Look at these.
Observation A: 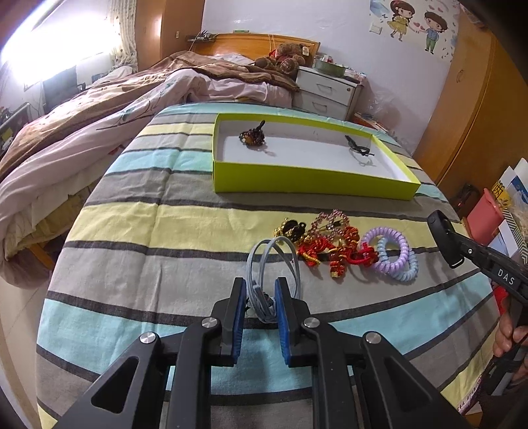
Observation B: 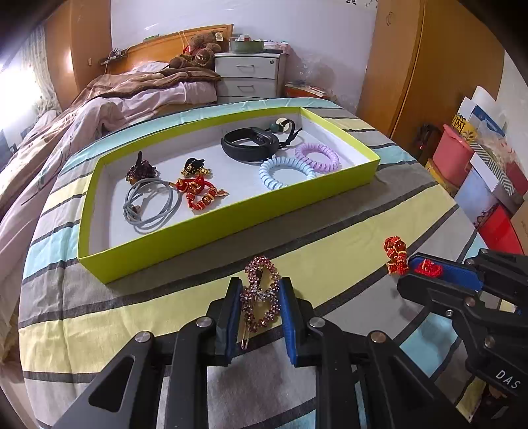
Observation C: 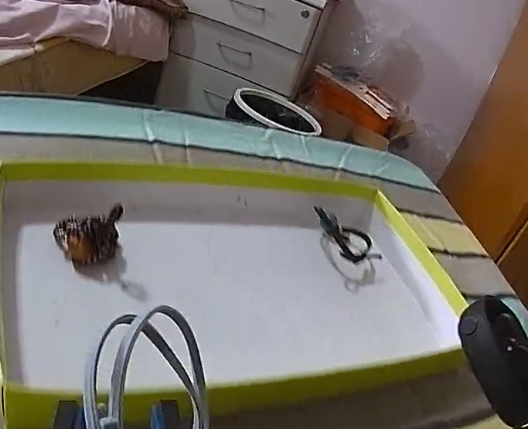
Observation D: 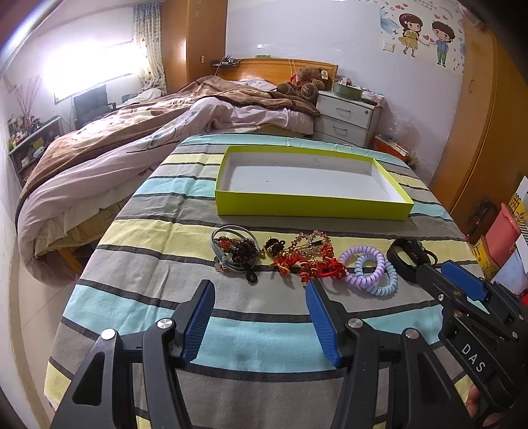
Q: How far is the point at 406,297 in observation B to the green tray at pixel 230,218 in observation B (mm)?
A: About 125 mm
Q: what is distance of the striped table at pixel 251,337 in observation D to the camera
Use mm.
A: About 144 mm
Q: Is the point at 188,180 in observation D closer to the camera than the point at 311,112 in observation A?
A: Yes
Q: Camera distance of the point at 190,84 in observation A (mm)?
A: About 575 mm
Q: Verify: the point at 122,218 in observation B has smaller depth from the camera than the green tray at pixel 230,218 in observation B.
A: No
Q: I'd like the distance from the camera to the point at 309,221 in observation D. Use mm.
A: About 243 mm
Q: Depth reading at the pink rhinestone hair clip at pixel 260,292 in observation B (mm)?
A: About 121 mm
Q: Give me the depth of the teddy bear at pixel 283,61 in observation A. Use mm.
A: About 972 mm
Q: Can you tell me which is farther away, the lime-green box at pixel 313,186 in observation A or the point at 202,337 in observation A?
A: The lime-green box at pixel 313,186 in observation A
